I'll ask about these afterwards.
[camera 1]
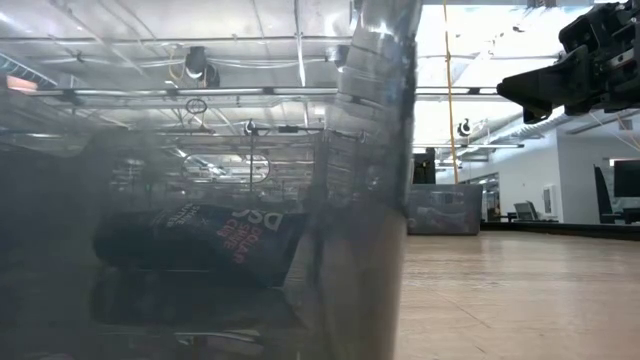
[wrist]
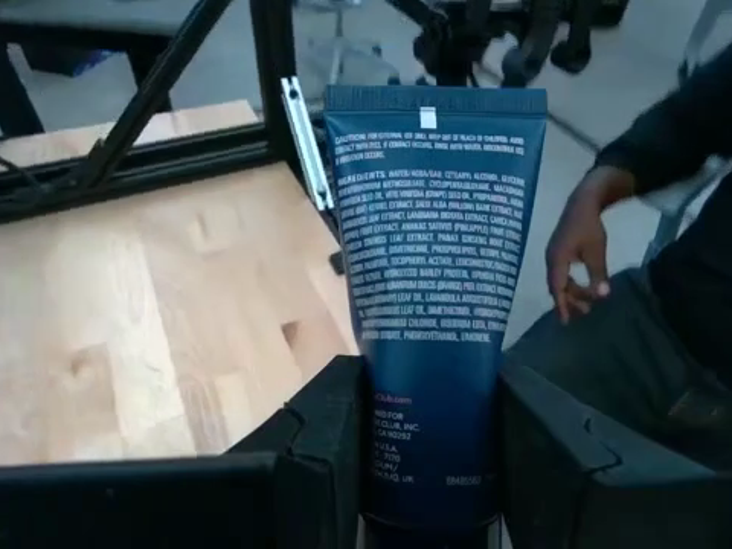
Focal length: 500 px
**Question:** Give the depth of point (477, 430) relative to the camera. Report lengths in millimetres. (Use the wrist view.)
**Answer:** approx. 84mm

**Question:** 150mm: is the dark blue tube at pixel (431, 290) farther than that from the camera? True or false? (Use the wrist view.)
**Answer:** false

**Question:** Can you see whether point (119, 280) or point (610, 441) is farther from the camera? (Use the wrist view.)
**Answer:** point (119, 280)

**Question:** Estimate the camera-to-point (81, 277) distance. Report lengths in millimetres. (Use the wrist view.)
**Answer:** approx. 483mm

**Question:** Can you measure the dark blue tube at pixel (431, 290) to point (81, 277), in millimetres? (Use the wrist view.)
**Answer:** approx. 489mm

